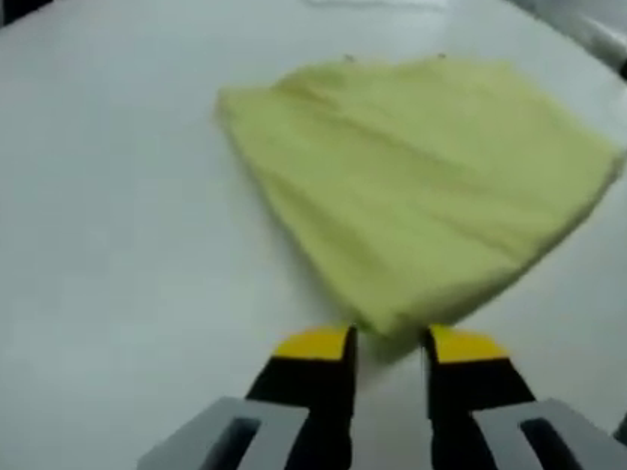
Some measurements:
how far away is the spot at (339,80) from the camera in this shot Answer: about 23.5 cm
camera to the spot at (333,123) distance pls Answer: about 20.6 cm
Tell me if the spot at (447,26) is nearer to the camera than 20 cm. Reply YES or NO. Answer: NO
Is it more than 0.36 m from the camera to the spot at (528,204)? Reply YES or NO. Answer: NO
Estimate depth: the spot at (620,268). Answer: about 15.6 cm
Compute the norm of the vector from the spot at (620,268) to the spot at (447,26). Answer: about 42.9 cm
